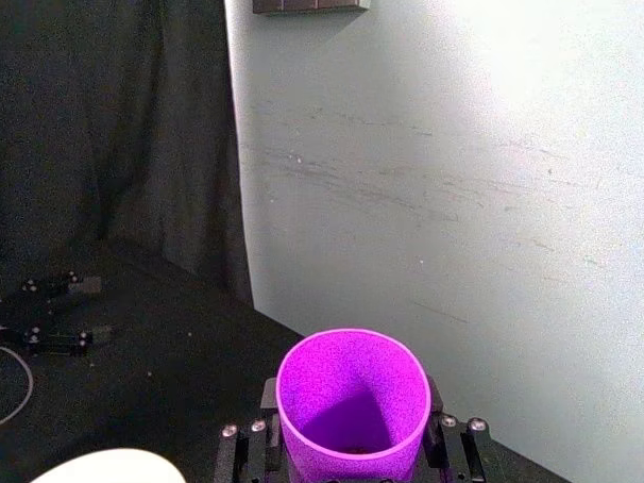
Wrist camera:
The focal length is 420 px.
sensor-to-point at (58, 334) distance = 42.0 centimeters
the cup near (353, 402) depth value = 16.6 centimeters
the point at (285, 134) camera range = 93.1 centimeters
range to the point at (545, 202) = 63.0 centimeters
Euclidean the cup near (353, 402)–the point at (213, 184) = 87.6 centimeters
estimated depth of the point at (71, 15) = 74.5 centimeters
